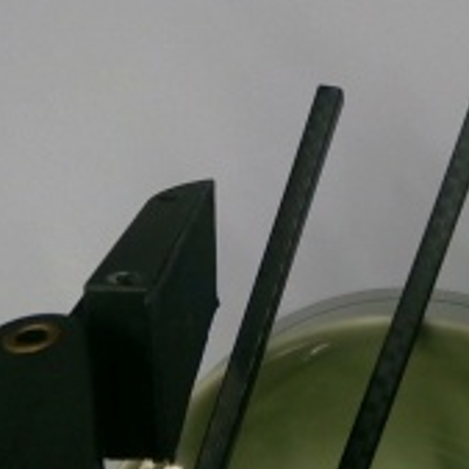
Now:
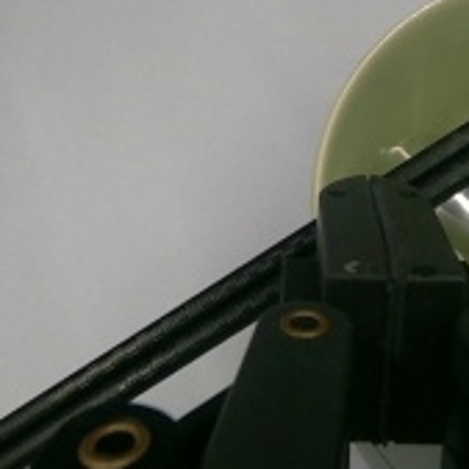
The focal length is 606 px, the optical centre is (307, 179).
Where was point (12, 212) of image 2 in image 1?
out of view
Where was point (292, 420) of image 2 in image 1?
on the gripper
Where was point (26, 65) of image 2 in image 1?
out of view
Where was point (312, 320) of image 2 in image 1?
on the gripper
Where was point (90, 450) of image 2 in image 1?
on the gripper
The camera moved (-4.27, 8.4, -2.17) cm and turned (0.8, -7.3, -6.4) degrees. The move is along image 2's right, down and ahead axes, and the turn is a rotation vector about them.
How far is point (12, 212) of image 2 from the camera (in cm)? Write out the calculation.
In image 1: out of view, so can't triangulate
Depth ≈ 21.2 cm
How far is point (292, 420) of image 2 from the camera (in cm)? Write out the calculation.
In image 1: it moves with the camera, so can't triangulate
Depth ≈ 5.6 cm
